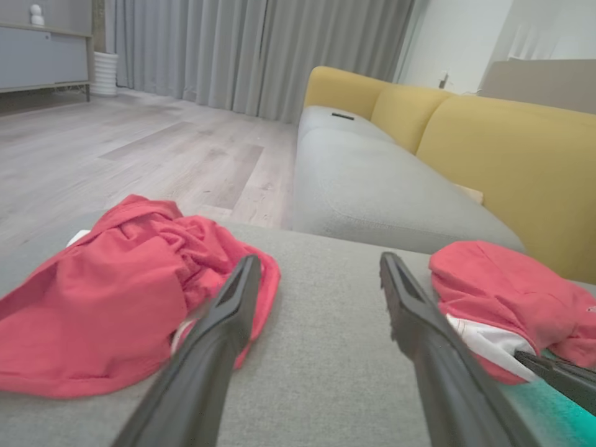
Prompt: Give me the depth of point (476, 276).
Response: 0.326 metres.

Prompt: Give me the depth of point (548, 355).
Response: 0.282 metres.

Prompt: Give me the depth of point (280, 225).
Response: 1.279 metres.

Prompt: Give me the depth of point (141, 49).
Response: 3.386 metres.

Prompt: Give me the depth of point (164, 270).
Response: 0.213 metres.

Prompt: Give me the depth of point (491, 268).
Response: 0.346 metres.

